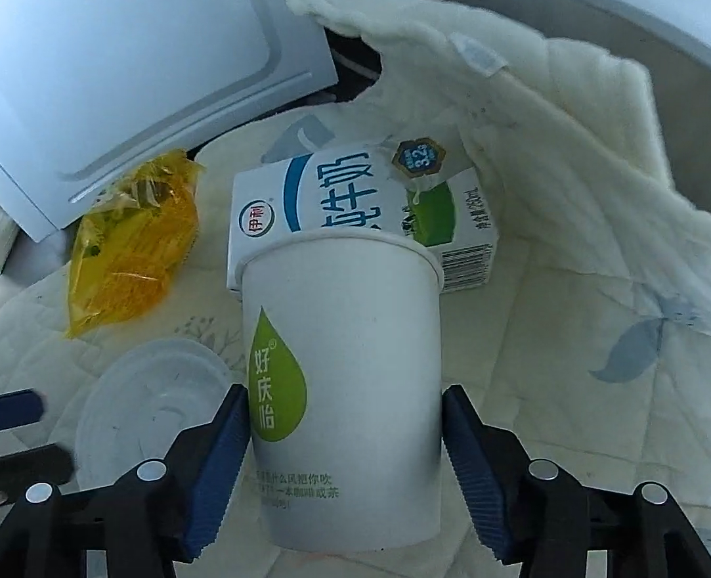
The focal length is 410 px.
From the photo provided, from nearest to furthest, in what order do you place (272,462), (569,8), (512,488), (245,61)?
1. (512,488)
2. (272,462)
3. (569,8)
4. (245,61)

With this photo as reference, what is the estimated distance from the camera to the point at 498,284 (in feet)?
0.596

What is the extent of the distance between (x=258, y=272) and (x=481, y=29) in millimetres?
108

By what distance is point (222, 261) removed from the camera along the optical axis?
220 millimetres

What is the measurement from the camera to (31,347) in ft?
0.724

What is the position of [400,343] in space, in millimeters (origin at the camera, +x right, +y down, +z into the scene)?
(12, 14, 102)

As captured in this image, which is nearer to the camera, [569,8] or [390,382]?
[390,382]

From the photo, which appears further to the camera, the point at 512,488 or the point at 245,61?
the point at 245,61

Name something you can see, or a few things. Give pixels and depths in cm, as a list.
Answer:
- white box-shaped appliance (107, 62): 20.8 cm

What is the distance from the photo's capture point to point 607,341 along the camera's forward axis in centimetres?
15.0

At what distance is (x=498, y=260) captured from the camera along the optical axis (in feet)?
0.617

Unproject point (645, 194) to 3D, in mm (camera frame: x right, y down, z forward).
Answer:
(84, -27, 92)

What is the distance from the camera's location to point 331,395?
9.4cm

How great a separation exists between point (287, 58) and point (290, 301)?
24.7 cm

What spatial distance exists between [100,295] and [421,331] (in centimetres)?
17.7

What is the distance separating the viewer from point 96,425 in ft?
0.572

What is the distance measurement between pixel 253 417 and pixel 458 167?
0.132 meters

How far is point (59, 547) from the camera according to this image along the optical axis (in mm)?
47
